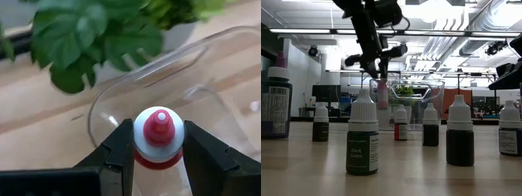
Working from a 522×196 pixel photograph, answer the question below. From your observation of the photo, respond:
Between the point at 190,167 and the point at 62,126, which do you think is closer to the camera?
the point at 190,167

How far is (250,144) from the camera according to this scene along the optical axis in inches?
9.39

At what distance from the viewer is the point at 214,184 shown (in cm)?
6.5

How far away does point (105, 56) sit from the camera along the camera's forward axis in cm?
15.6

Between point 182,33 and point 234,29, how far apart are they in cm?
11.8

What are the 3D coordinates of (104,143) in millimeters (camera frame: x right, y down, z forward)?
(-10, 17, 78)

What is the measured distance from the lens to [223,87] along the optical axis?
263 mm

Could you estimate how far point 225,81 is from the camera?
0.266 meters

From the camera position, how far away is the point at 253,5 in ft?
0.997

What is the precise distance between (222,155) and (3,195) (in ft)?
0.202

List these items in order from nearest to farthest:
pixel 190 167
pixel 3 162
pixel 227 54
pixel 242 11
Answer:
pixel 190 167
pixel 3 162
pixel 227 54
pixel 242 11

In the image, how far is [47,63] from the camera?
0.478 ft

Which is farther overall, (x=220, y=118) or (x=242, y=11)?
(x=242, y=11)

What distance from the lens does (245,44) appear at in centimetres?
28.3

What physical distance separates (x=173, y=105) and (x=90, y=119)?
0.105 meters

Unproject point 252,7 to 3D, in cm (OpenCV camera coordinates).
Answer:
(19.5, -14.4, 30.3)

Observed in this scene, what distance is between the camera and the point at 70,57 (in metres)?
0.139

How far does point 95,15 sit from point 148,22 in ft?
0.149

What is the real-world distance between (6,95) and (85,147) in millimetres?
117

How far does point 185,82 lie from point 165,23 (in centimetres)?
10.3

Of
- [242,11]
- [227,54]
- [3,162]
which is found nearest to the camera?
[3,162]

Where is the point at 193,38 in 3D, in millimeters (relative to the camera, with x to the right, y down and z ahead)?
(93, -88, 287)

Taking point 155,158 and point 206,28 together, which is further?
point 206,28
